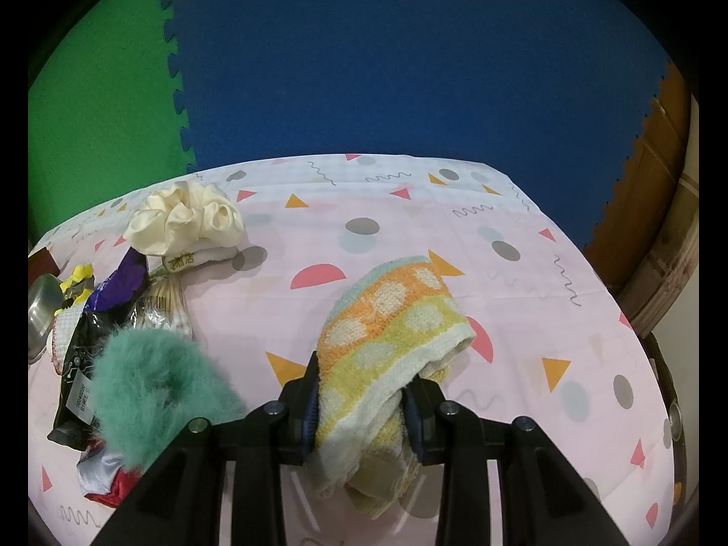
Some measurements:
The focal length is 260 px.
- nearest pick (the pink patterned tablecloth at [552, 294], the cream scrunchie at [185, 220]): the cream scrunchie
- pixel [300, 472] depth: 0.097 meters
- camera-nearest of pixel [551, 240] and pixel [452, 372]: pixel [452, 372]
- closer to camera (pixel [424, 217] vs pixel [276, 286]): pixel [276, 286]
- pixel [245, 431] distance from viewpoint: 0.062 meters
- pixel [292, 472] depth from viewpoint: 0.096 meters
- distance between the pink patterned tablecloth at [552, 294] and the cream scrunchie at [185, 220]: 0.292 meters
